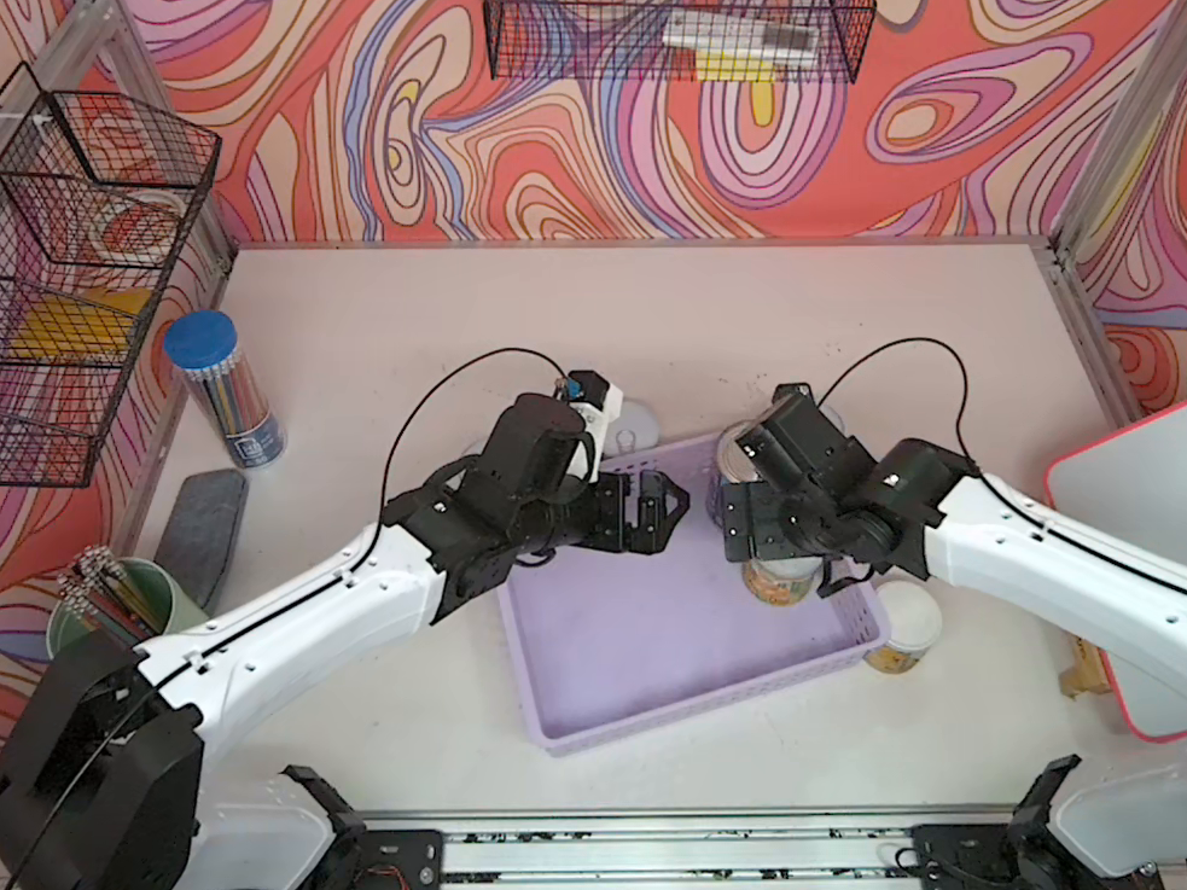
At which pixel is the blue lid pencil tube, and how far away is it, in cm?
(257, 437), 97.1 cm
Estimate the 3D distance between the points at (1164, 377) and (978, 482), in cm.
65.8
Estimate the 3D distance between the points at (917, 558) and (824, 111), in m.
0.692
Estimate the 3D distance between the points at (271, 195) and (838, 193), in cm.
77.1
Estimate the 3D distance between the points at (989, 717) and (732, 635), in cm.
25.1
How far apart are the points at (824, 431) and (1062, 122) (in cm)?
71.9
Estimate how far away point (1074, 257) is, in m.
1.267
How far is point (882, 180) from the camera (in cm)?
119.1
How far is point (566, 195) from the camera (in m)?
1.210
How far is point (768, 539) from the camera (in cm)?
74.5
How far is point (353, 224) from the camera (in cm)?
123.9
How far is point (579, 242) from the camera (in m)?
1.266
